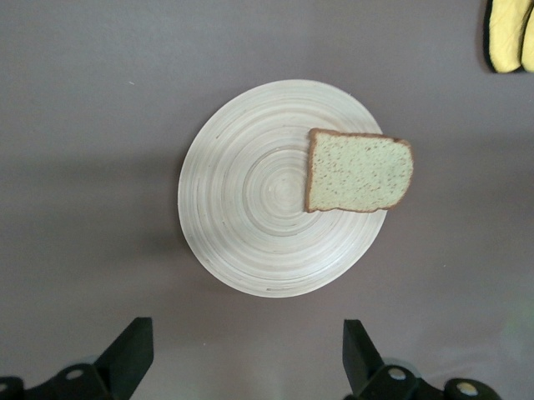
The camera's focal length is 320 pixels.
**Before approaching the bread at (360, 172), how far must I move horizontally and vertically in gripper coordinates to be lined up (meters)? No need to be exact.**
right: 0.13 m, up: 0.08 m

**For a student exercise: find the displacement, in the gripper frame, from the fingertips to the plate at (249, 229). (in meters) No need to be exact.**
left: 0.02 m, up: 0.00 m, forward: 0.29 m

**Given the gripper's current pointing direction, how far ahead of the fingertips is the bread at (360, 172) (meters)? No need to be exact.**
0.28 m

